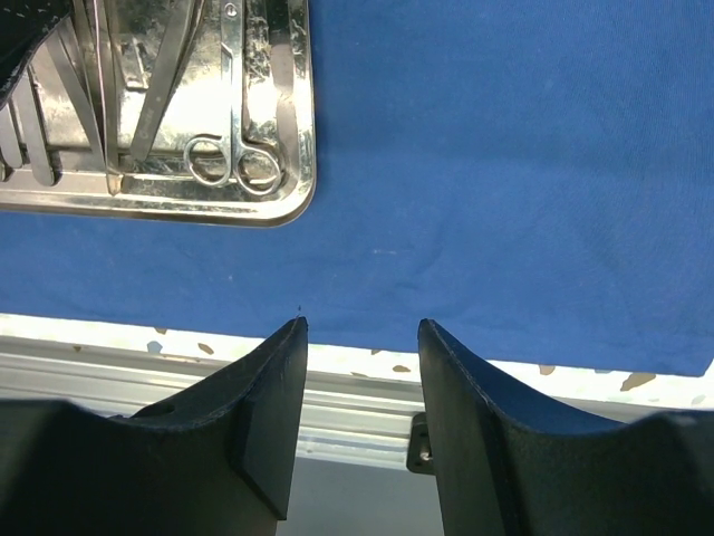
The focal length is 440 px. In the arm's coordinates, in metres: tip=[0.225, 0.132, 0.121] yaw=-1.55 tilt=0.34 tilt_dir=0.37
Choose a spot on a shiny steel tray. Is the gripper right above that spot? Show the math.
Shiny steel tray: at (154, 187)
Spot straight below the gripper: (387, 202)
Gap right in the image ≈ -0.135 m
Gap up in the image ≈ 0.004 m
Image right, in the arm's axes = (cos(yaw), sin(yaw)) = (cos(-1.55), sin(-1.55)) = (0.021, -1.000)
Image up, in the arm's axes = (-sin(yaw), cos(yaw)) = (1.000, 0.021)
Move = gap right × image right + gap up × image up = -0.135 × (0.021, -1.000) + 0.004 × (1.000, 0.021) = (0.001, 0.135) m
Target = tip + move = (0.225, 0.132) + (0.001, 0.135) = (0.226, 0.267) m
Length of the move = √(0.001² + 0.135²) = 0.135 m
Lined up (within 0.02 m)? 0.135 ≥ 0.02, so no
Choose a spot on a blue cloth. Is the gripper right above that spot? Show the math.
Blue cloth: at (517, 150)
Spot straight below the gripper: (387, 202)
Gap right in the image ≈ 0.065 m
Gap up in the image ≈ 0.032 m
Image right, in the arm's axes = (cos(yaw), sin(yaw)) = (cos(-1.55), sin(-1.55)) = (0.021, -1.000)
Image up, in the arm's axes = (-sin(yaw), cos(yaw)) = (1.000, 0.021)
Move = gap right × image right + gap up × image up = 0.065 × (0.021, -1.000) + 0.032 × (1.000, 0.021) = (0.033, -0.064) m
Target = tip + move = (0.225, 0.132) + (0.033, -0.064) = (0.258, 0.068) m
Length of the move = √(0.033² + (-0.064)²) = 0.072 m
Lined up (within 0.02 m)? 0.072 ≥ 0.02, so no
